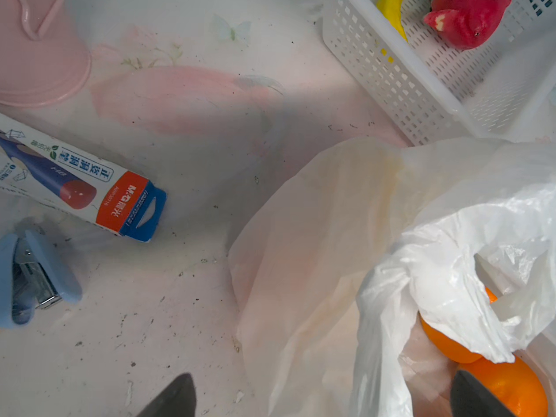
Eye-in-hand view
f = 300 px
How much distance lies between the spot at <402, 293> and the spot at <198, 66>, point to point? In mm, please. 309 millimeters
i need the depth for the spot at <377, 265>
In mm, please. 111 millimeters
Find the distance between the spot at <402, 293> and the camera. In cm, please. 11.8 centimeters
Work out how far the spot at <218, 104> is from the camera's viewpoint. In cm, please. 32.6 centimeters
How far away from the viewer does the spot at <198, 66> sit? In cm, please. 33.4 centimeters
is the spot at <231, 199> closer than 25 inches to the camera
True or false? true
